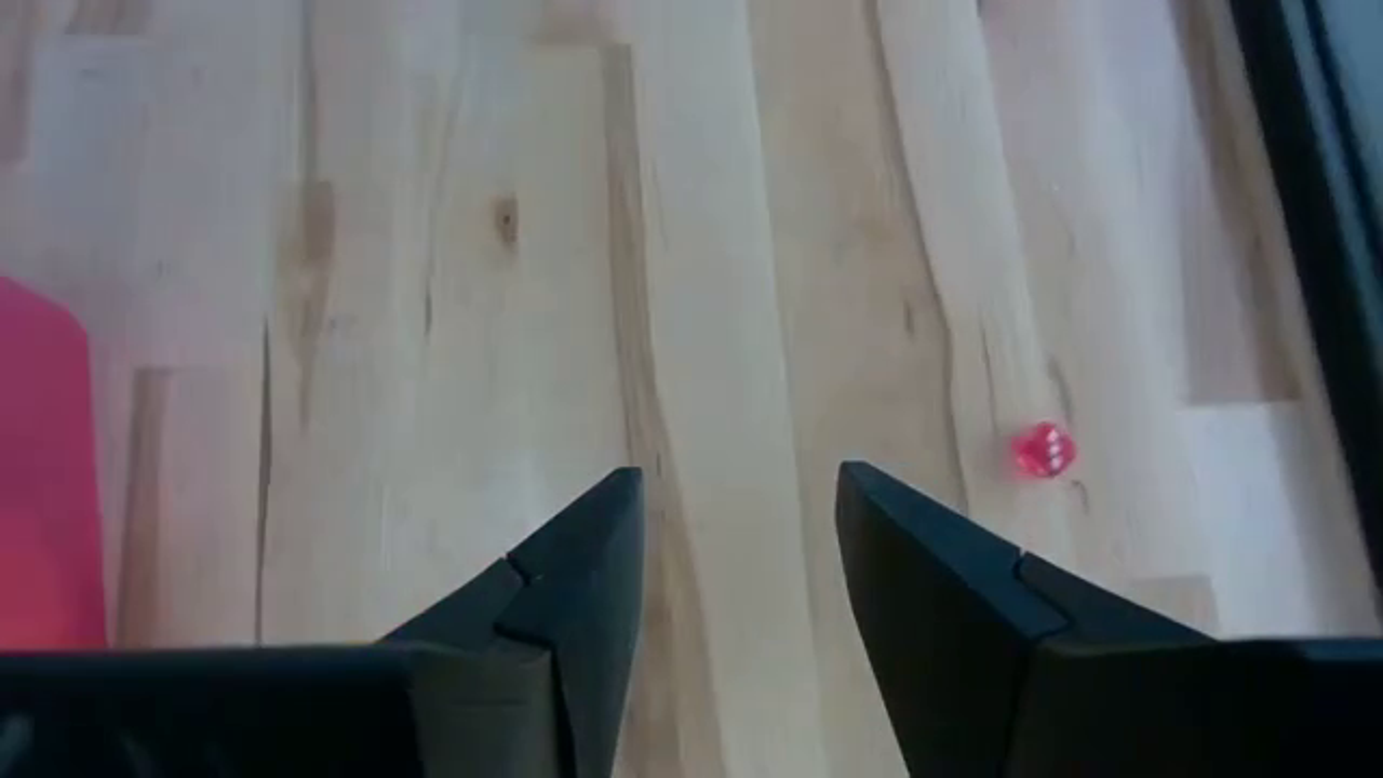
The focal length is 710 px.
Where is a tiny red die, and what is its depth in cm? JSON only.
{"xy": [1044, 452], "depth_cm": 22.5}
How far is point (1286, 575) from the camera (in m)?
0.226
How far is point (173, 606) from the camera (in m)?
0.222
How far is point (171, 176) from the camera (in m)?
0.249
